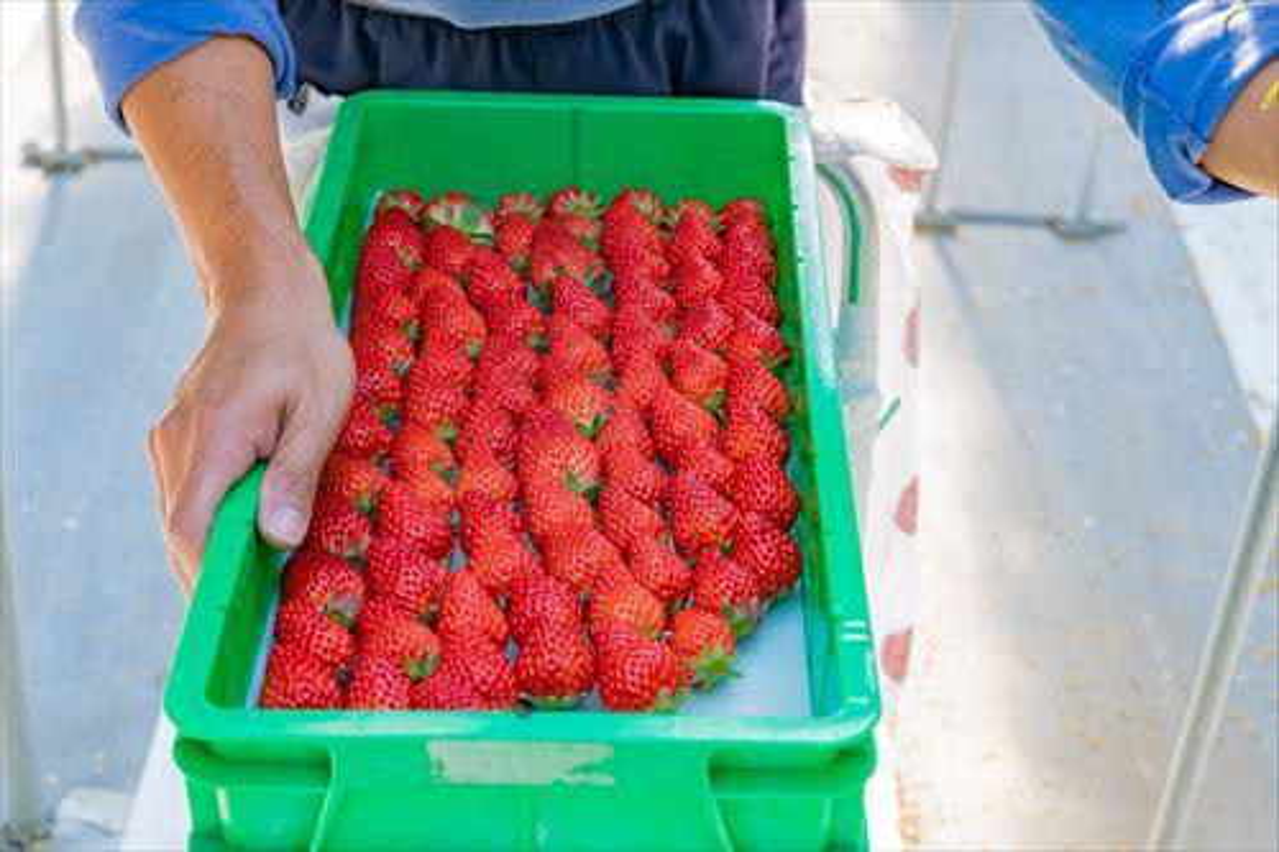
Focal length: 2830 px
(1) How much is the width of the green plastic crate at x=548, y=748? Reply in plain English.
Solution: The green plastic crate at x=548, y=748: about 0.36 meters.
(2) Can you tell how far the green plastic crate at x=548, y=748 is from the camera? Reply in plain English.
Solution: 1.29 meters, roughly.
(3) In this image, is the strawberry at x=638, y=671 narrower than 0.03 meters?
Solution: Nope.
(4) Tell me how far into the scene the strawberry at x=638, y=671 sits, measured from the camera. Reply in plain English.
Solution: About 1.42 meters.
